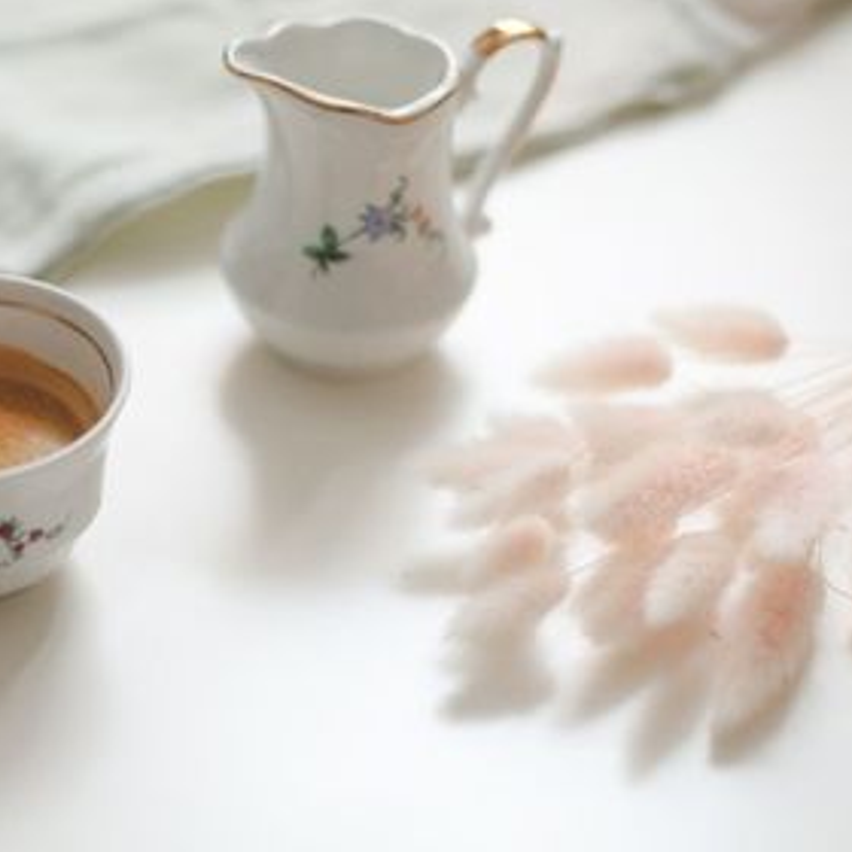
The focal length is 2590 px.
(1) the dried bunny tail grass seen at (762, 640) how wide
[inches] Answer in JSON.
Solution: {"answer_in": 0.8}
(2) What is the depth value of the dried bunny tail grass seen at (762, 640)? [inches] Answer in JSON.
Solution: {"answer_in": 21.8}
